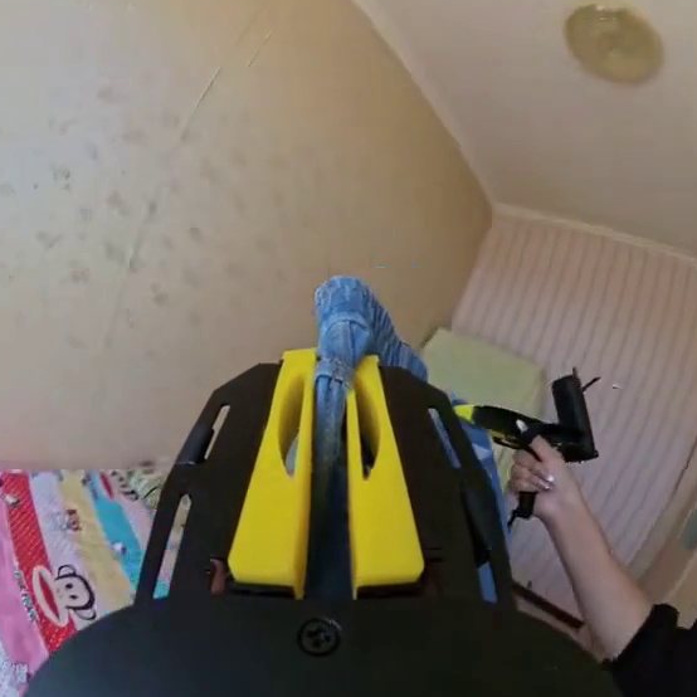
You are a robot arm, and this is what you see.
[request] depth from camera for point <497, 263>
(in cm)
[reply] roughly 283.5 centimeters
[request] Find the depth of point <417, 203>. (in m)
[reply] roughly 2.002 meters
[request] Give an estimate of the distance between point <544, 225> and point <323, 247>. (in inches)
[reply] roughly 84.1 inches
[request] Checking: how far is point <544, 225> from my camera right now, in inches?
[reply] roughly 105.1 inches
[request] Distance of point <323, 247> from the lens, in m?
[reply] roughly 1.640 meters
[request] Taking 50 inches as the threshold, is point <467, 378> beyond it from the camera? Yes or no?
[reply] yes
